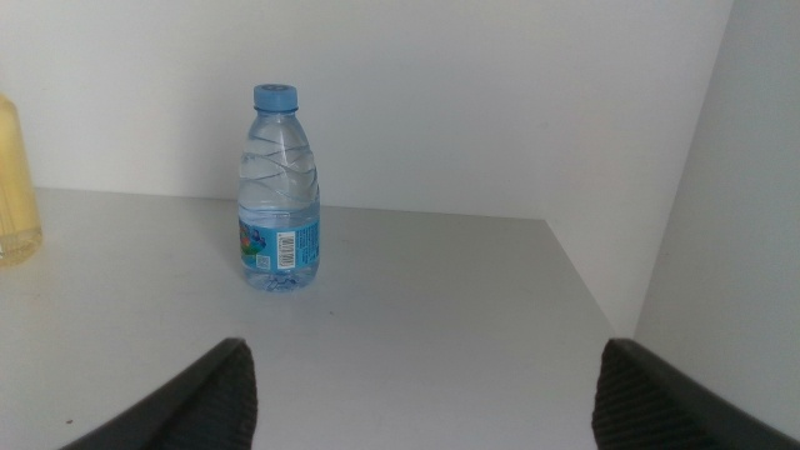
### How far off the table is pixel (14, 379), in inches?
0.0 inches

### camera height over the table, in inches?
10.3 inches

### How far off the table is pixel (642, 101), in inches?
6.1 inches

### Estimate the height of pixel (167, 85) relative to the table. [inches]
4.9 inches

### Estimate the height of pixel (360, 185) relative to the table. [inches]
1.1 inches

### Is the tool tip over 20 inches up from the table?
no

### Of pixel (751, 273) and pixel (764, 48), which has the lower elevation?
pixel (751, 273)

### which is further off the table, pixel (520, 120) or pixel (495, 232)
pixel (520, 120)

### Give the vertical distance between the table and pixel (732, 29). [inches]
9.4 inches

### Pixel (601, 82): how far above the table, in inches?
6.8 inches

